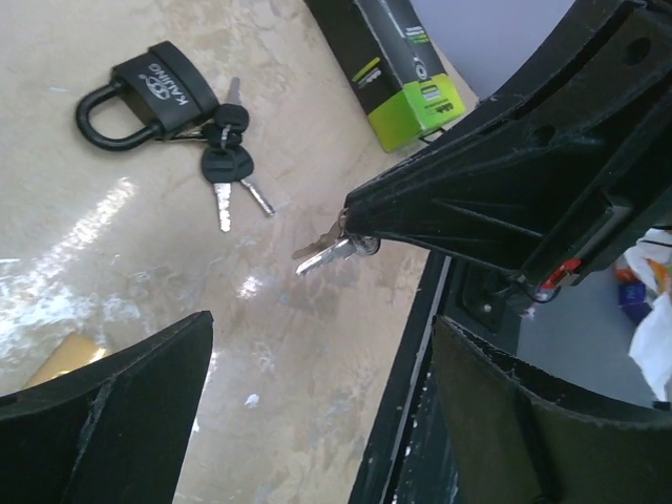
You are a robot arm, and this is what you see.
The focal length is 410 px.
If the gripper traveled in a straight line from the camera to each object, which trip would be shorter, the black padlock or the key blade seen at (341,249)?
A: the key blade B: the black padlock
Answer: A
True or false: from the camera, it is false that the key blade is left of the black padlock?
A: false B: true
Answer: B
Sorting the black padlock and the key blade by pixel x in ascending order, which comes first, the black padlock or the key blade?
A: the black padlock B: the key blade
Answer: A
